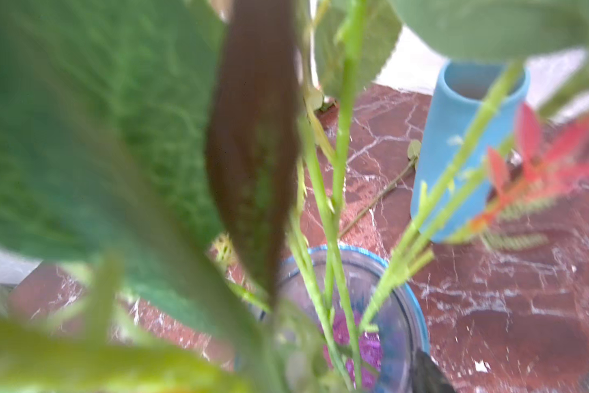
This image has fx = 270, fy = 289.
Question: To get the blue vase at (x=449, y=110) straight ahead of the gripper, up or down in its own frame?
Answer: Move up.

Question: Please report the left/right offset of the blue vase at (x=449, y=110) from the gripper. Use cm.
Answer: Probably 10 centimeters to the right.

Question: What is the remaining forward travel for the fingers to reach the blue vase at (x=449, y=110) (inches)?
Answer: Around 7 inches to go.

